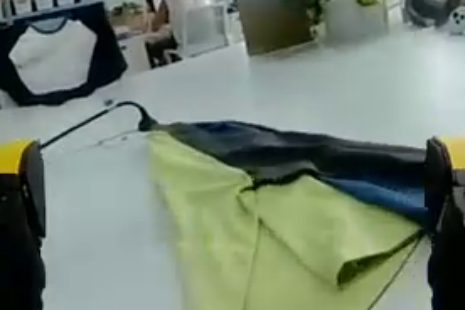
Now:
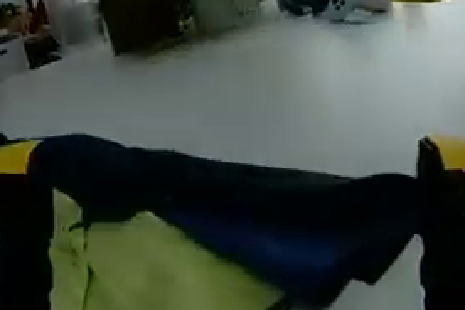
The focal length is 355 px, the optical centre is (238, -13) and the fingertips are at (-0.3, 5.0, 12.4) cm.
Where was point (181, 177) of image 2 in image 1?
[329, 152]
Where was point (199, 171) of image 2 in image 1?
[344, 147]
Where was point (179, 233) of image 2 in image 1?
[334, 190]
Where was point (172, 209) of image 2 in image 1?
[324, 174]
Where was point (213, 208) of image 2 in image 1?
[360, 173]
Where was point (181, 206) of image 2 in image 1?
[330, 172]
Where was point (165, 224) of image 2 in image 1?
[321, 185]
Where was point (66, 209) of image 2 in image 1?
[236, 177]
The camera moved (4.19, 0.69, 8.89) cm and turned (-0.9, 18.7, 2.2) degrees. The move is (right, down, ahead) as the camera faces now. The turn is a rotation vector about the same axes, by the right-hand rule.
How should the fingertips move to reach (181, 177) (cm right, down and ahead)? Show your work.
In image 1: (329, 152)
Lens distortion: too large to triangulate
Estimated depth ≈ 27.3 cm
Right of the camera ≈ -4.9 cm
Down from the camera ≈ 16.5 cm
From the fingertips = (right, down, depth) - fingertips = (-4.9, 16.5, 27.3) - (-0.3, 5.0, 12.4) = (-4.6, 11.5, 14.9) cm
Between the fingers? no
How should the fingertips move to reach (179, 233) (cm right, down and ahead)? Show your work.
In image 1: (334, 190)
Lens distortion: too large to triangulate
Estimated depth ≈ 20.2 cm
Right of the camera ≈ -4.1 cm
Down from the camera ≈ 17.2 cm
From the fingertips = (right, down, depth) - fingertips = (-4.1, 17.2, 20.2) - (-0.3, 5.0, 12.4) = (-3.8, 12.2, 7.8) cm
Between the fingers? no
